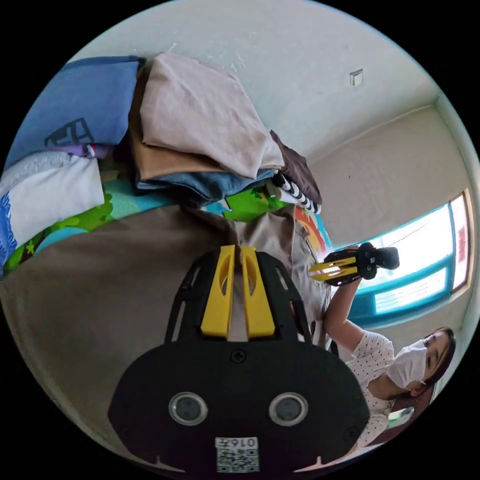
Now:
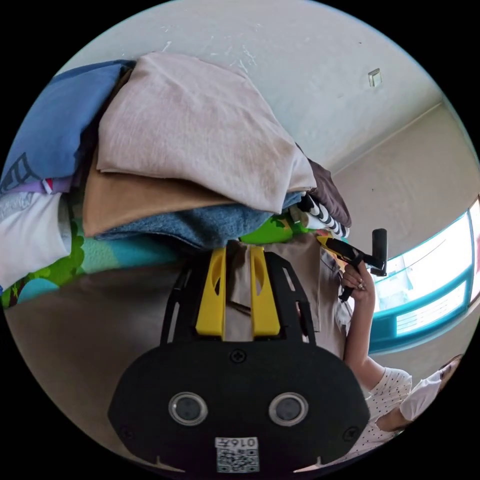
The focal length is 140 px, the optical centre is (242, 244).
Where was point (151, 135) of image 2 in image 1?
[182, 126]
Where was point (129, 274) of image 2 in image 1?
[151, 219]
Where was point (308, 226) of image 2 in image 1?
[282, 200]
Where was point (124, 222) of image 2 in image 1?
[165, 174]
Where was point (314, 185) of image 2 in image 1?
[283, 164]
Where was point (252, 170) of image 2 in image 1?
[237, 151]
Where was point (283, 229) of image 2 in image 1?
[261, 200]
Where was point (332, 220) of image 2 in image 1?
[303, 196]
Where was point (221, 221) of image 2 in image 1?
[219, 180]
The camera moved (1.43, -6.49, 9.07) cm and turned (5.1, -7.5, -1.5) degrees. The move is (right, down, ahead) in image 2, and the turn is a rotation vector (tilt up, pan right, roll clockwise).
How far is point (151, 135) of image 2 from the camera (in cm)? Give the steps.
Match in image 1: (182, 126)
Lens distortion: too large to triangulate
Depth by eye ≈ 8.0 cm
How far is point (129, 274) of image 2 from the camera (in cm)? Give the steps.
Match in image 1: (151, 219)
Lens distortion: too large to triangulate
Depth by eye ≈ 13.8 cm
